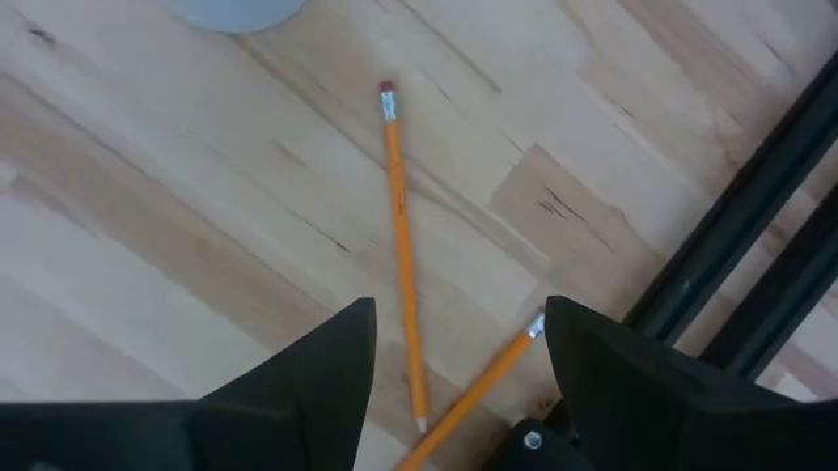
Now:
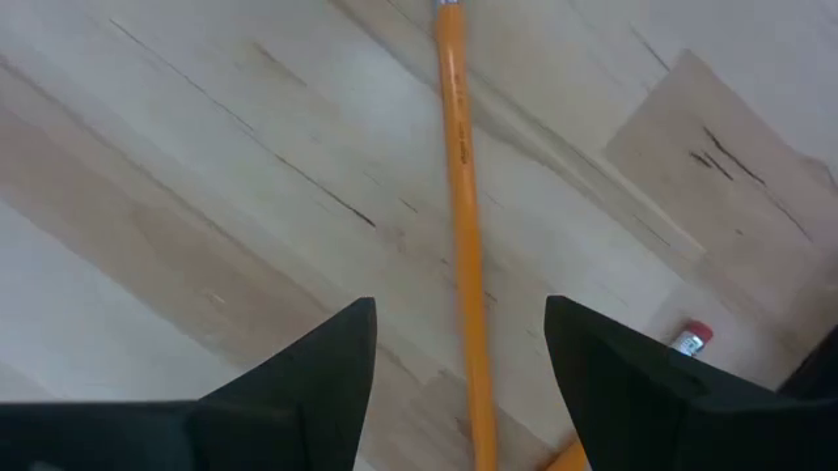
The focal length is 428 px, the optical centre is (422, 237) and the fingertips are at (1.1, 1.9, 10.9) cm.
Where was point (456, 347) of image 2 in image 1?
[400, 326]
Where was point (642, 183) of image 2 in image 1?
[511, 222]
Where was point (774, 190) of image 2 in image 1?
[592, 225]
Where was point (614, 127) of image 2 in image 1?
[493, 188]
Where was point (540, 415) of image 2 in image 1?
[453, 366]
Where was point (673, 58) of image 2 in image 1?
[527, 148]
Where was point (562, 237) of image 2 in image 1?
[463, 256]
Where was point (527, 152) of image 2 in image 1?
[440, 205]
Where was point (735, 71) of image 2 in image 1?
[564, 155]
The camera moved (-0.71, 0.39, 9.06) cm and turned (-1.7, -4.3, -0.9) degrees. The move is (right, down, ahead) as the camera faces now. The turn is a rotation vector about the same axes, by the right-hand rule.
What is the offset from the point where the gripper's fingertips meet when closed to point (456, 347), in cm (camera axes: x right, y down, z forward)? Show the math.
In image 1: (400, 326)
Lens distortion: small
With the camera's turn undone = (400, 326) rotated by (1.7, 4.3, 0.9) degrees = (431, 313)
Shift in y = 313 - 347 = -34 px
Pixels from centre = 313 - 237 = 76 px
Depth = (focal length * move down - pixels from centre * move ahead) / shift = (428 * 0.39 - 76 * 9.06) / (-34) = (166.92 - 688.56) / (-34) = -521.64 / (-34) = 15.3 cm
Right of the camera = (x - centre x) * depth / focal length = (456 - 422) * 15.3 / 428 = 1.2 cm
Down from the camera = (y - centre y) * depth / focal length = (347 - 237) * 15.3 / 428 = 3.9 cm
Offset = (right, down, depth) - fingertips = (1.2, 3.9, 15.3) - (1.1, 1.9, 10.9) = (0.1, 2.0, 4.4) cm
Between the fingers? no
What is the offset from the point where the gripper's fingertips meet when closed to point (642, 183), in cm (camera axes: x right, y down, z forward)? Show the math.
In image 1: (511, 222)
Lens distortion: small
With the camera's turn undone = (511, 222) rotated by (1.7, 4.3, 0.9) degrees = (546, 211)
Shift in x = 546 - 642 = -96 px
Pixels from centre = 546 - 422 = 124 px
Depth = (focal length * move right - pixels from centre * move ahead) / shift = (428 * (-0.71) - 124 * 9.06) / (-96) = (-303.88 - 1123.44) / (-96) = -1427.32 / (-96) = 14.9 cm
Right of the camera = (x - centre x) * depth / focal length = (642 - 422) * 14.9 / 428 = 7.7 cm
Down from the camera = (y - centre y) * depth / focal length = (183 - 237) * 14.9 / 428 = -1.9 cm
Offset = (right, down, depth) - fingertips = (7.7, -1.9, 14.9) - (1.1, 1.9, 10.9) = (6.6, -3.8, 4.0) cm
Between the fingers? no
